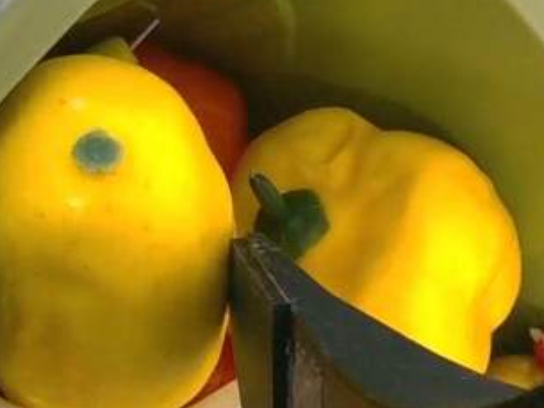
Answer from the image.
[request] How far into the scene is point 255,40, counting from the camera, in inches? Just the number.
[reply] 8.3
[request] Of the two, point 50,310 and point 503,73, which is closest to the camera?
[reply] point 50,310
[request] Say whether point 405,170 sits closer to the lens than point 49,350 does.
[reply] Nope
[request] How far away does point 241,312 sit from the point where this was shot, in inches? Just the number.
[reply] 5.2
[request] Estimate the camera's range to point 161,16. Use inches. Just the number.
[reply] 8.2
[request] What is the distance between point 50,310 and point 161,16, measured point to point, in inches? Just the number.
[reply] 4.3
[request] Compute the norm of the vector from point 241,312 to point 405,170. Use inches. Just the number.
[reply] 3.0
